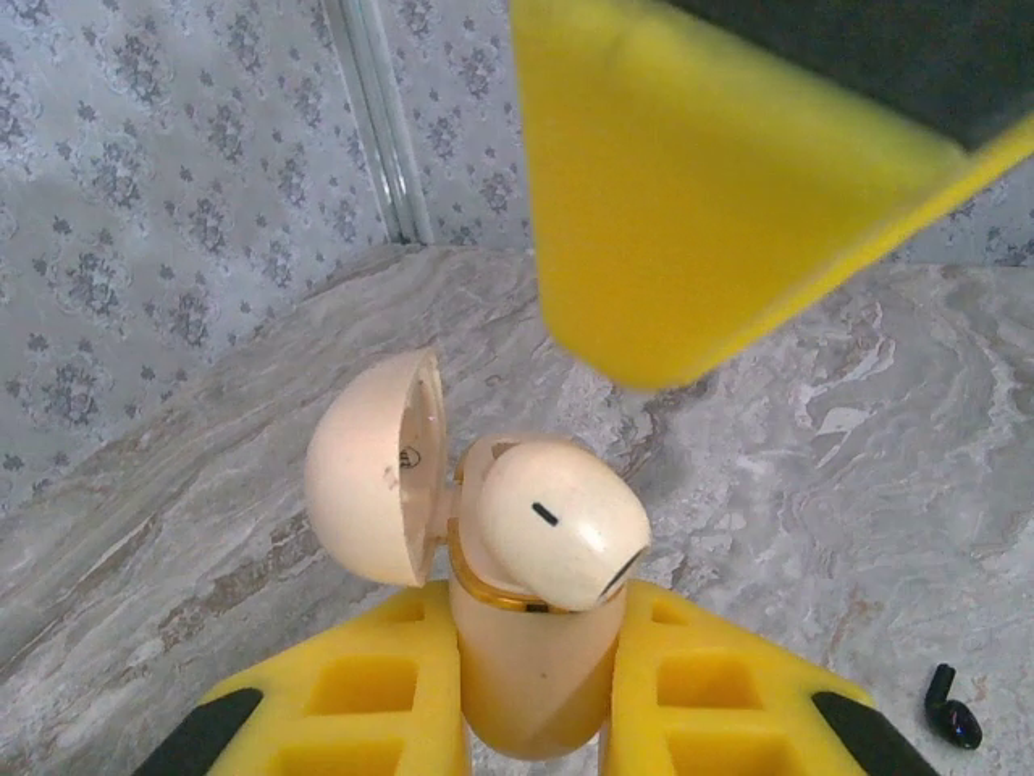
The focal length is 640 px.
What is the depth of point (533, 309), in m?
0.555
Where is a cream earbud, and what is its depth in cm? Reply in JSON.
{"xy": [566, 526], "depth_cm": 6.0}
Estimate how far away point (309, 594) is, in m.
0.332
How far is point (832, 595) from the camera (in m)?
0.287
